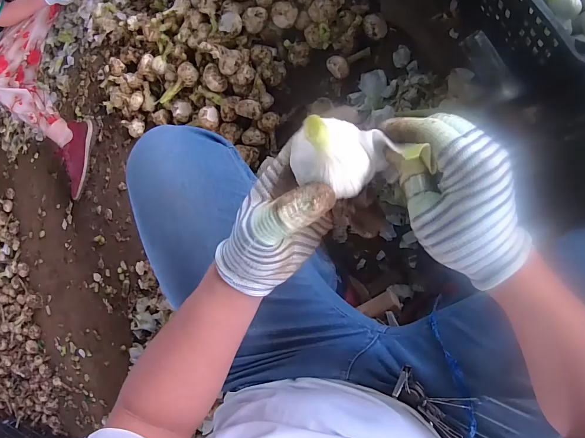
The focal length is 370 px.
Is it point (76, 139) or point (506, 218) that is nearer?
point (506, 218)

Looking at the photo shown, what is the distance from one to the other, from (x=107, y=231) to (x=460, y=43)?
1.03 meters

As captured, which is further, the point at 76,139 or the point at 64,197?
the point at 64,197

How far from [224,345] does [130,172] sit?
0.823 feet

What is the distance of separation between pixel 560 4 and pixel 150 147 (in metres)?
0.56

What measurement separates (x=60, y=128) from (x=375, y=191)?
1.02 meters

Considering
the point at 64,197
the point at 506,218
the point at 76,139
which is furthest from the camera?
the point at 64,197

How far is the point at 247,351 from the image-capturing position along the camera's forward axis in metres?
0.43

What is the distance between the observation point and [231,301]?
0.974 feet

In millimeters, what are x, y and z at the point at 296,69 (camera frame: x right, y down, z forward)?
(4, -313, 721)

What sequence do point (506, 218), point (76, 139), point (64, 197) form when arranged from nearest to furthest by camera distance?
point (506, 218)
point (76, 139)
point (64, 197)

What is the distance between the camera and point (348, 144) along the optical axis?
9.04 inches

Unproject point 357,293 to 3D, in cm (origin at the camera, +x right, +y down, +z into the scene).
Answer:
(11.6, 13.5, 64.3)

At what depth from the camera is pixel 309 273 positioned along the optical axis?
47.6 cm

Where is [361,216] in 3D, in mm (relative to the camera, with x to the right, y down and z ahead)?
(54, -2, 281)

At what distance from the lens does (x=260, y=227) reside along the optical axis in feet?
0.79

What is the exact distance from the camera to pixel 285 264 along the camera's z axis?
0.28 metres

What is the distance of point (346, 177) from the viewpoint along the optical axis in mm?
235

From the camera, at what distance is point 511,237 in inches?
8.31

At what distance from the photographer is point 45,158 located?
113.1cm

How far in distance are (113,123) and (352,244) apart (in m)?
0.78

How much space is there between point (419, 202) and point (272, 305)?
0.26 meters
